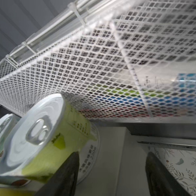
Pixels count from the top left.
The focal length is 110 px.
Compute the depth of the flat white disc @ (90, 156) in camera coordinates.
11.6 cm

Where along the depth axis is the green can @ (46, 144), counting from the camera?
8.6 cm

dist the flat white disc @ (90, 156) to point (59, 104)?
5.8 cm

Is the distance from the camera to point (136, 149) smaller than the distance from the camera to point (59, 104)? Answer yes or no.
no

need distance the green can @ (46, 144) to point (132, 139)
9.3 cm

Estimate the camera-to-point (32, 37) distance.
23.5 cm

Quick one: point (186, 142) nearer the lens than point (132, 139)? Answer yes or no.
no

